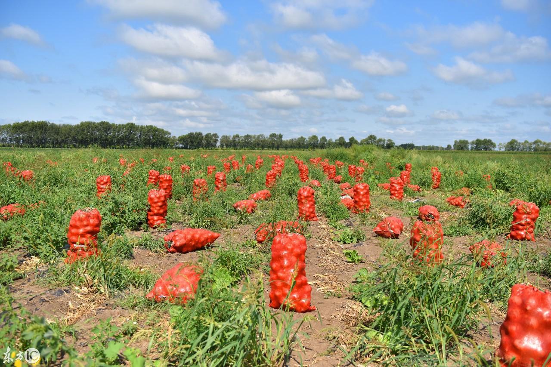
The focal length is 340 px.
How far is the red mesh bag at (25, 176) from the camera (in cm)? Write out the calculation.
Opposite edges: (18, 175), (34, 175)
True size ≈ 33.1 cm
Size in pixels = 34 - 18 = 16 px
Depth = focal length * true size / size in pixels = 340 * 33.1 / 16 = 703.4 cm
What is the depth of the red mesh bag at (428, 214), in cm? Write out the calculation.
Opposite edges: (418, 213), (439, 213)
True size ≈ 35.9 cm
Size in pixels = 439 - 418 = 21 px
Depth = focal length * true size / size in pixels = 340 * 35.9 / 21 = 581.2 cm
